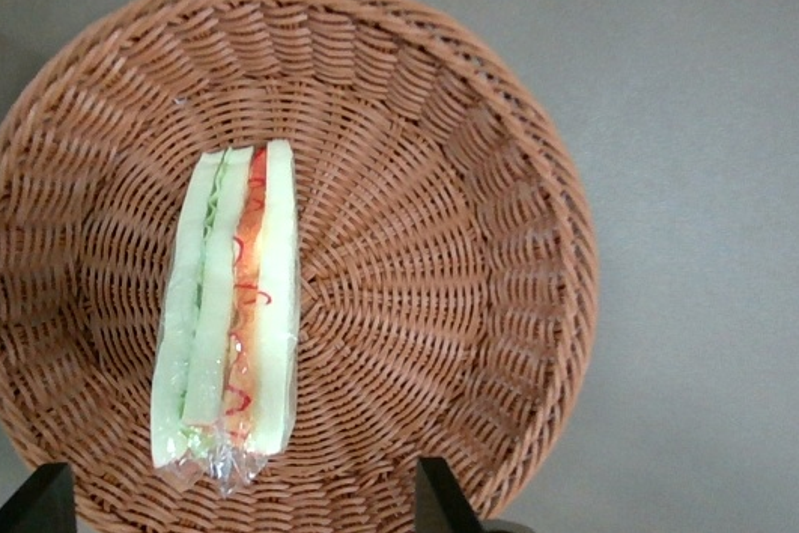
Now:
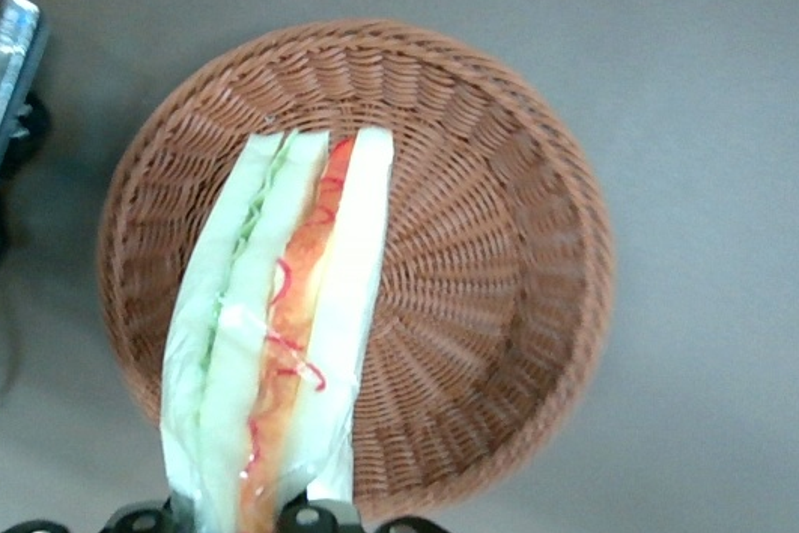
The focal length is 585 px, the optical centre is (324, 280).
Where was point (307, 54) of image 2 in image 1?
[215, 13]
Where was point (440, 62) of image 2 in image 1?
[376, 18]
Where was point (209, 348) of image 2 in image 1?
moved
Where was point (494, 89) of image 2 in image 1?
[444, 51]
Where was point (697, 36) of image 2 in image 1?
[678, 1]
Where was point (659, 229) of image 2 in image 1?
[646, 227]
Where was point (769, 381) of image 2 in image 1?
[781, 405]
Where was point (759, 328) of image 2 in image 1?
[765, 342]
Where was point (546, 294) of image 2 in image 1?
[518, 305]
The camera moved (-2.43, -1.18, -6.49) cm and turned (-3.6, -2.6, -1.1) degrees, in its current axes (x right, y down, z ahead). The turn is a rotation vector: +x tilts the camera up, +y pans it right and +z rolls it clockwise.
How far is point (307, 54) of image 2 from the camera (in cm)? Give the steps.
Match in image 1: (215, 13)
Lens distortion: small
Without the rotation = (215, 13) rotated by (3.6, 2.6, 1.1) degrees = (245, -32)
Disparity in y = -32 − 54 = -86 px
Pixels from centre = -32 − 280 = -312 px
Depth = (focal length × move down − pixels from centre × move ahead) ÷ disparity = (585 × (-1.18) − (-312) × (-6.49)) ÷ (-86) = (-690.3 − 2024.88) ÷ (-86) = -2715.18 ÷ (-86) = 31.6 cm
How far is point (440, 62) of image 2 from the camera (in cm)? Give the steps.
Match in image 1: (376, 18)
Lens distortion: small
Without the rotation = (376, 18) rotated by (3.6, 2.6, 1.1) degrees = (411, -28)
Disparity in y = -28 − 62 = -90 px
Pixels from centre = -28 − 280 = -308 px
Depth = (focal length × move down − pixels from centre × move ahead) ÷ disparity = (585 × (-1.18) − (-308) × (-6.49)) ÷ (-90) = (-690.3 − 1998.92) ÷ (-90) = -2689.22 ÷ (-90) = 29.9 cm
